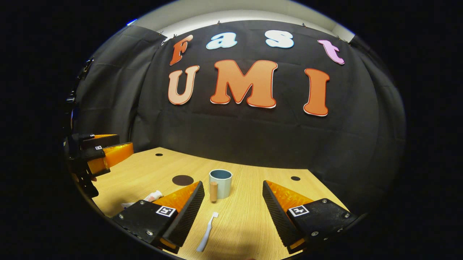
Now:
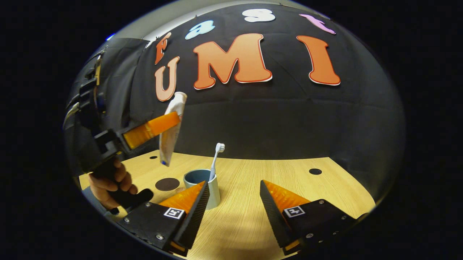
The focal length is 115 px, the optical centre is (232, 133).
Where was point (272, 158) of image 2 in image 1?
[263, 165]
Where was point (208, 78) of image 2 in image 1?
[224, 95]
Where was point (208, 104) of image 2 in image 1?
[220, 117]
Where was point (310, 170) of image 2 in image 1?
[292, 177]
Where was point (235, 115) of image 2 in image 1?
[240, 129]
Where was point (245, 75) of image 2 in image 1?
[255, 100]
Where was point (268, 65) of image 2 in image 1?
[275, 94]
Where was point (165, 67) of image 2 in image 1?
[182, 72]
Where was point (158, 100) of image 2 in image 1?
[170, 102]
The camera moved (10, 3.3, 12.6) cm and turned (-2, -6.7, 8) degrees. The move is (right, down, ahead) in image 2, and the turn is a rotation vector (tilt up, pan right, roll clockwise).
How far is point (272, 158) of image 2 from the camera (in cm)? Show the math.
Same point in image 1: (263, 165)
Lens distortion: too large to triangulate
Depth by eye ≈ 48.9 cm
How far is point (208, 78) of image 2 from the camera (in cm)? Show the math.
Same point in image 1: (224, 95)
Lens distortion: too large to triangulate
Depth by eye ≈ 46.3 cm
